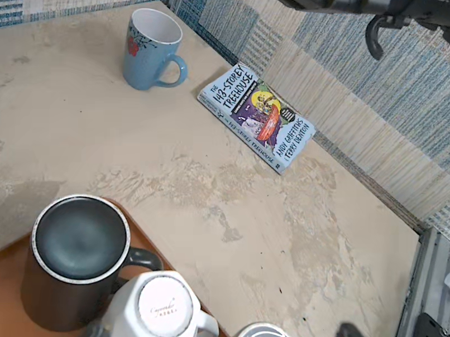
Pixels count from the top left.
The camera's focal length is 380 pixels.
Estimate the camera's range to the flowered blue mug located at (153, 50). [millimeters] 557 mm
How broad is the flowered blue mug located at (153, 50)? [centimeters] 8.5 cm
